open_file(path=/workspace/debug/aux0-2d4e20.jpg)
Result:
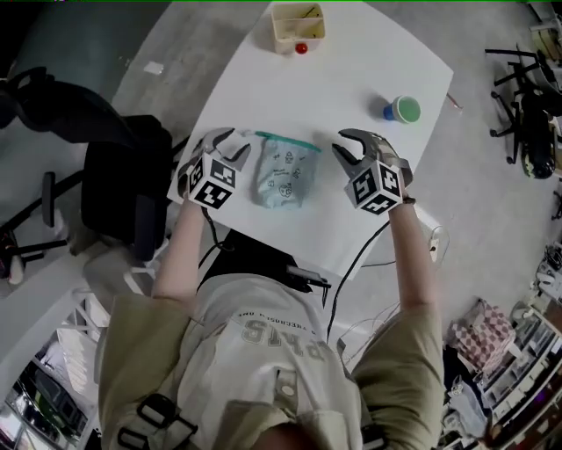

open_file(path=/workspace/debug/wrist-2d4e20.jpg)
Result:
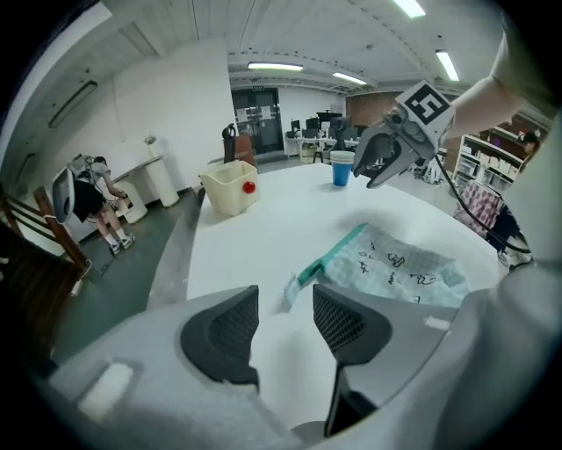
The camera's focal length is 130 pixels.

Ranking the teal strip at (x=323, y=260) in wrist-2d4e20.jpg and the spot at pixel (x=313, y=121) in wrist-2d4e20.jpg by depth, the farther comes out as the spot at pixel (x=313, y=121) in wrist-2d4e20.jpg.
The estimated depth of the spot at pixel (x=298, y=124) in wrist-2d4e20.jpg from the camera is 3.59 metres.
